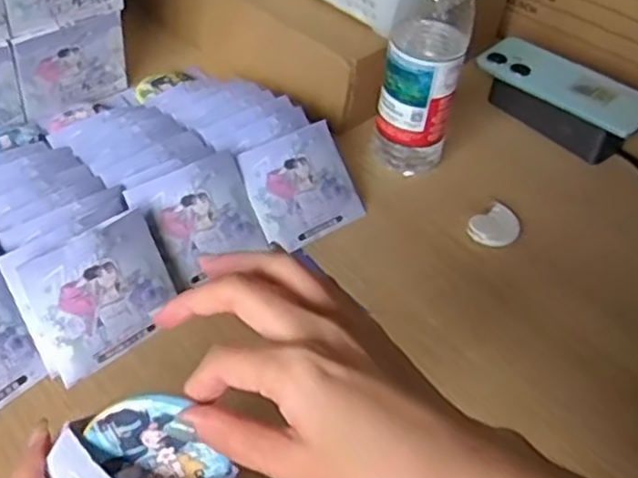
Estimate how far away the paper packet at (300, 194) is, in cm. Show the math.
Edge pixels: (276, 138), (321, 237)
True size ~ 9.0 cm
Apparent size = sqrt((321 - 276)**2 + (237 - 138)**2) = 109 px
Focal length ~ 730 px
Depth = focal length * true size / apparent size = 730 * 9.0 / 109 = 60.3 cm
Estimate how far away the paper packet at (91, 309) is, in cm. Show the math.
Edge pixels: (30, 333), (166, 265)
True size ~ 10.3 cm
Apparent size = sqrt((166 - 30)**2 + (333 - 265)**2) = 152 px
Depth = focal length * true size / apparent size = 730 * 10.3 / 152 = 49.5 cm
